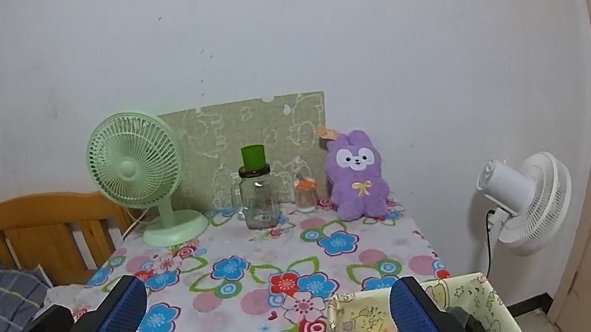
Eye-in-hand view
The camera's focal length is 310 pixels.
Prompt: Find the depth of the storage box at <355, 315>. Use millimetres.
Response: Approximately 327 mm.

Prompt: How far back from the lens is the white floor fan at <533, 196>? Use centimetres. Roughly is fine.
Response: Its depth is about 57 cm.

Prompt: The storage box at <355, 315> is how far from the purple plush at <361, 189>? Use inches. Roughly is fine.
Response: Close to 15 in.

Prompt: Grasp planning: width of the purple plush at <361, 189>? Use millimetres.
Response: Close to 122 mm.

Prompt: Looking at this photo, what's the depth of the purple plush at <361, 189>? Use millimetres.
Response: Estimated at 668 mm.

